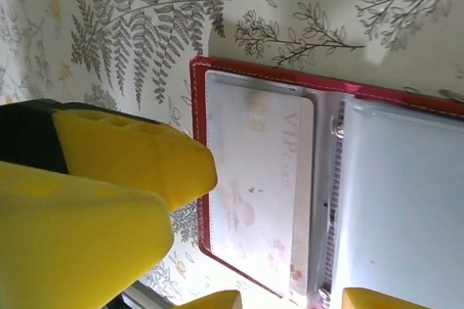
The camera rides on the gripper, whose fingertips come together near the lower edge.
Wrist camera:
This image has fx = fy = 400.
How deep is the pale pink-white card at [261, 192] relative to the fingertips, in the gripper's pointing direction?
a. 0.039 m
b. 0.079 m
b
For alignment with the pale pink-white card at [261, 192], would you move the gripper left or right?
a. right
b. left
b
